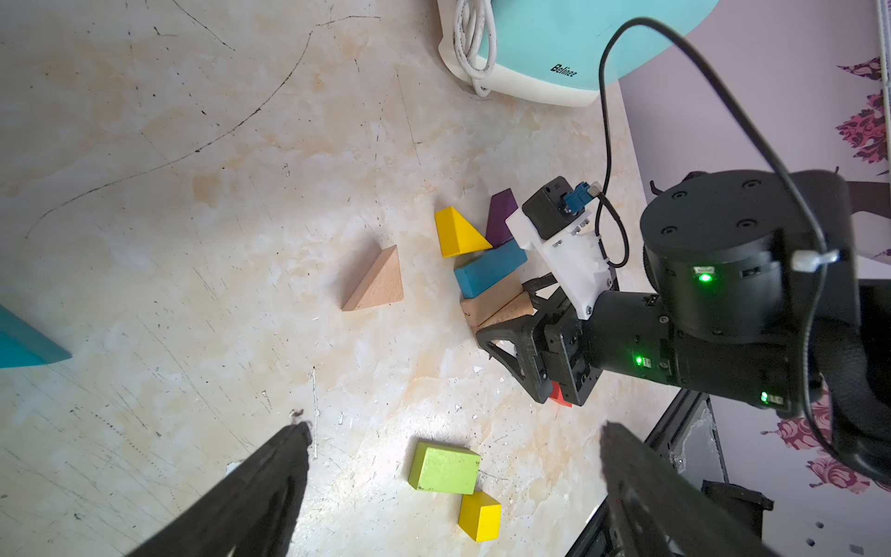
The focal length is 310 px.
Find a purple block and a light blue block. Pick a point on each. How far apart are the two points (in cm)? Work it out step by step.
Purple block: pixel (502, 205), depth ~ 32.3 cm
Light blue block: pixel (496, 263), depth ~ 31.5 cm
Gap across the image ~ 5.7 cm
Depth gap = 32.3 - 31.5 = 0.8 cm
Straight-line distance = sqrt(gap across the image**2 + depth gap**2) = sqrt(5.7**2 + 0.8**2) = 5.8 cm
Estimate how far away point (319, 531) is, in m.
0.215
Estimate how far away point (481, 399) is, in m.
0.307
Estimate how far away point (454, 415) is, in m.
0.288
